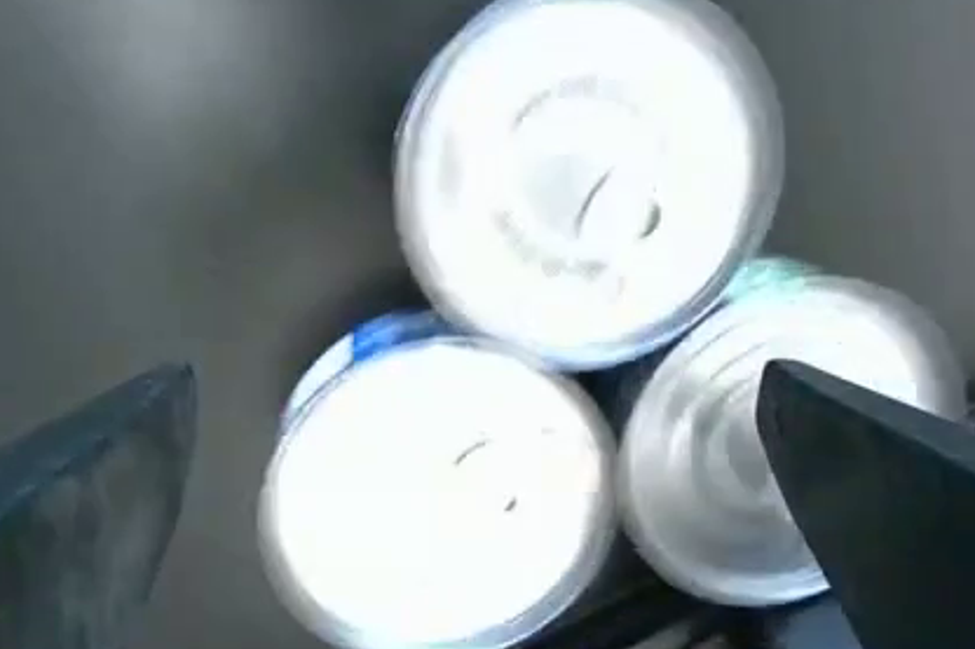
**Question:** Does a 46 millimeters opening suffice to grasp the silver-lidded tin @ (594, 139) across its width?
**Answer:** No

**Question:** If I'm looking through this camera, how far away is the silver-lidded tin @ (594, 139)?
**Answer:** 169 millimeters

